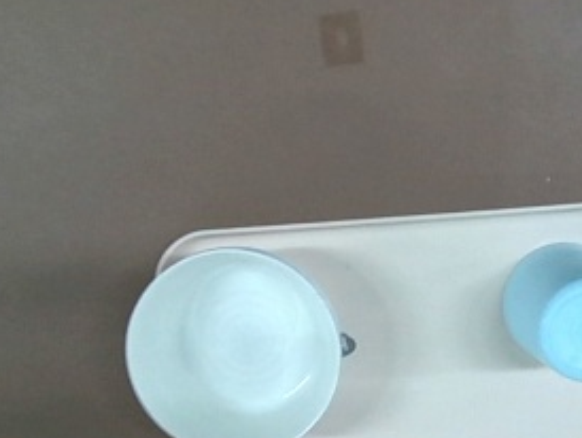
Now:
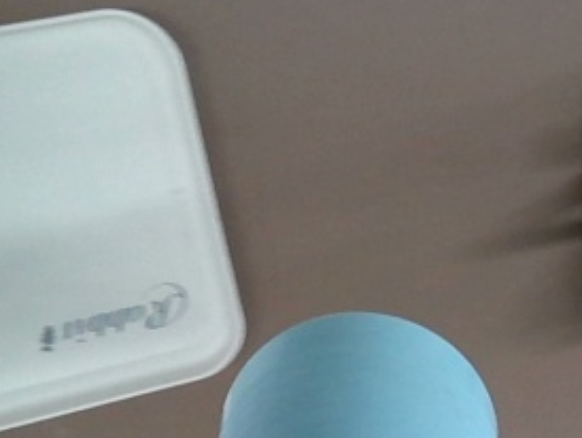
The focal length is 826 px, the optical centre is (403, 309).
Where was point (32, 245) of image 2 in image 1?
[495, 391]
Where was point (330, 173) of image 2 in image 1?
out of view
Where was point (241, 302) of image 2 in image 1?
out of view
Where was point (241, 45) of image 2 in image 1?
out of view
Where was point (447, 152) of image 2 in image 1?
out of view
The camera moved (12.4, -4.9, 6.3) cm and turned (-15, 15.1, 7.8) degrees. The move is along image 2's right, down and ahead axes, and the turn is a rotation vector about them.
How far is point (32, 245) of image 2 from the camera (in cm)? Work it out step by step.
Same point in image 1: (495, 391)
Lens distortion: small
With the camera's turn undone = (495, 391) rotated by (15, -15.1, -7.8) degrees = (271, 174)
Shift in x = 271 - 32 = 239 px
Pixels from centre = 271 - 403 = -132 px
Depth = (focal length · move right - pixels from centre · move ahead) / shift = (826 · 12.4 - (-132) · 6.3) / 239 = (10242.4 - (-831.6)) / 239 = 11074 / 239 = 46.3 cm
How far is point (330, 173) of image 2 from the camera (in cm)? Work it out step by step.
Same point in image 1: out of view, so can't triangulate
Depth by eye ≈ 49.5 cm
